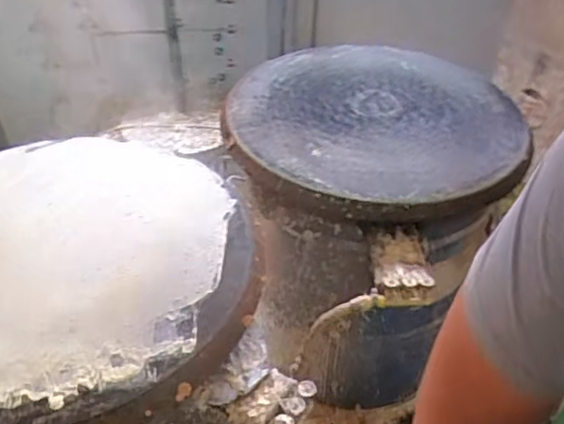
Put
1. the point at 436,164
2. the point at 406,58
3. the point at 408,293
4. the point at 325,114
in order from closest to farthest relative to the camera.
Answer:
1. the point at 408,293
2. the point at 436,164
3. the point at 325,114
4. the point at 406,58

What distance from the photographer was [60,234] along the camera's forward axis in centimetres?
91.0

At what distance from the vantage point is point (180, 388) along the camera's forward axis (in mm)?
759

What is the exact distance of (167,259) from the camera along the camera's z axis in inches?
35.11

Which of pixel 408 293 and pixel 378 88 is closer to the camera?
pixel 408 293

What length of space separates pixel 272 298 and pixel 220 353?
0.620 m

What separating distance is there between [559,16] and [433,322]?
2.491ft

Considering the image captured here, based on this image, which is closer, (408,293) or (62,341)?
(62,341)

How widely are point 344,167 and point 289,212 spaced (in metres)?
0.147

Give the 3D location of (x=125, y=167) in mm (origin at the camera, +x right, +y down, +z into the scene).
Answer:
(-280, -80, 1033)

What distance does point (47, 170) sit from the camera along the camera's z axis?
1046 millimetres

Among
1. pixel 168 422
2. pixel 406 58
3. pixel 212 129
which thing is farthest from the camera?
pixel 212 129

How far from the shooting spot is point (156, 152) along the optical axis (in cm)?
110.6

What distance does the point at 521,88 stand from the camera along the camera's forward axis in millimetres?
1539

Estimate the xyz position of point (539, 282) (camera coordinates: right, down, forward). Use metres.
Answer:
(0.131, 0.036, 0.293)

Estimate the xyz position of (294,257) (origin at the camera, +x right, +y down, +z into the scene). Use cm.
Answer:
(2.8, 10.1, 126.9)

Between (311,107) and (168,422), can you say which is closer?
(168,422)

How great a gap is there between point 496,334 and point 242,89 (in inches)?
41.25

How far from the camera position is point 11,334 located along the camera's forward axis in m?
0.768

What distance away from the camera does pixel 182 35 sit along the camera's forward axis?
1.831 metres

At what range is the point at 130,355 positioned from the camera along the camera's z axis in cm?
76.9

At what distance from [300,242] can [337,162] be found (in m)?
0.204

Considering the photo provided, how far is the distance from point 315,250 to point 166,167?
360 millimetres
